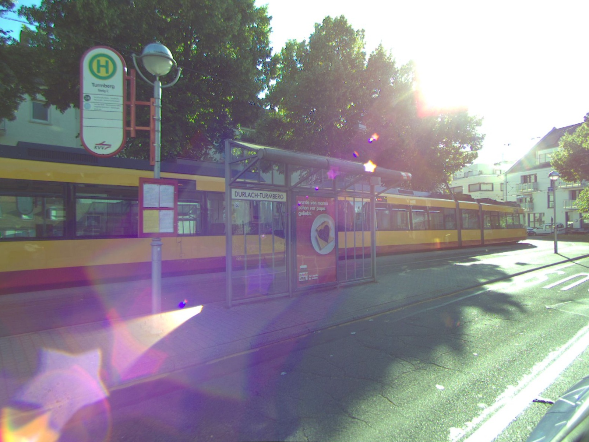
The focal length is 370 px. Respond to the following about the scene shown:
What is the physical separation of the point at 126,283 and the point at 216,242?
121 inches

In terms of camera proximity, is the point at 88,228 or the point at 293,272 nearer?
the point at 293,272

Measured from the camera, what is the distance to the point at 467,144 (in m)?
28.1

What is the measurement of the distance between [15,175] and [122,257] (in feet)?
9.53

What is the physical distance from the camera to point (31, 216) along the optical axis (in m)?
7.88

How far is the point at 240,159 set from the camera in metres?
6.01

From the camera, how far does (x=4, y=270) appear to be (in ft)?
24.7

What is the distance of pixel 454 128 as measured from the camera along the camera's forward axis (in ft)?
83.9

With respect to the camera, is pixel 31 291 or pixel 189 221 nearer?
pixel 31 291

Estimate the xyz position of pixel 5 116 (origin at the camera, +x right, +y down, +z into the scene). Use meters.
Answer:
(-10.50, -3.66, 12.75)

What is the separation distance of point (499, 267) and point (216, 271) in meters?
8.76

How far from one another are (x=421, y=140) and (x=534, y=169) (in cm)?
4613

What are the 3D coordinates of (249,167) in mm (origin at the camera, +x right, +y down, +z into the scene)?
(-713, -823, 5750)

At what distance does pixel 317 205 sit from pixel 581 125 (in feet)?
136

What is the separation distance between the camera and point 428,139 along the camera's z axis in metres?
26.3

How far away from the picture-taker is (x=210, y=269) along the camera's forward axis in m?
11.4

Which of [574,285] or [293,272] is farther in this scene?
[574,285]

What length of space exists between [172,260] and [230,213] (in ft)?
15.7

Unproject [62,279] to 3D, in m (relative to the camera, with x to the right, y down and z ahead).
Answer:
(-5.37, 1.31, 8.23)

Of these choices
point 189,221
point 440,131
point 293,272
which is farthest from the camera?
point 440,131

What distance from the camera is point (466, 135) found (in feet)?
89.2

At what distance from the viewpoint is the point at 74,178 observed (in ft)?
27.9

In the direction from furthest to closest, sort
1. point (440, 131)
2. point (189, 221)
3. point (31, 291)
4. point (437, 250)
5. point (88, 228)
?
point (440, 131) > point (437, 250) > point (189, 221) > point (88, 228) > point (31, 291)
